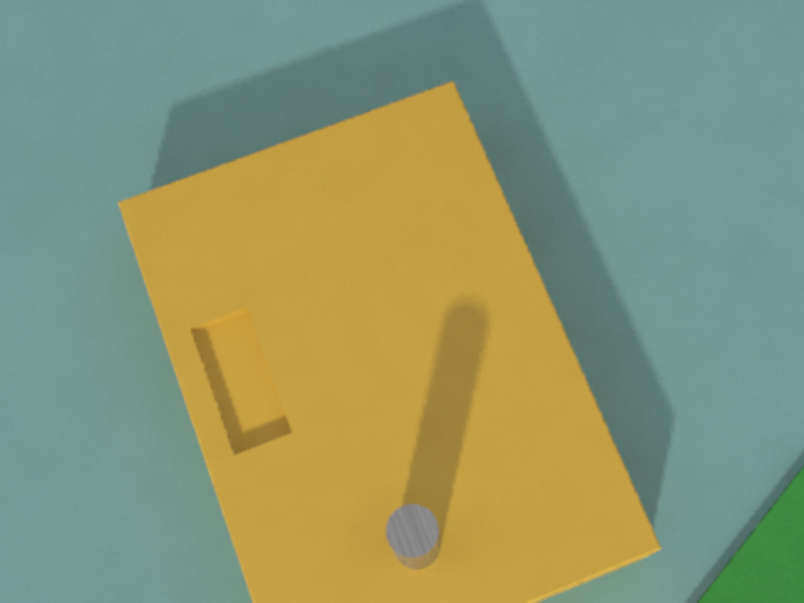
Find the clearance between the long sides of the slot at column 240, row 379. 0.015m
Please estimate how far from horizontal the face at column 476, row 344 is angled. 0°
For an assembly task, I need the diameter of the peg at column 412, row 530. 0.011m
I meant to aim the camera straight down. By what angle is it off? 17°
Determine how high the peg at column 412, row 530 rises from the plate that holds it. 0.030m
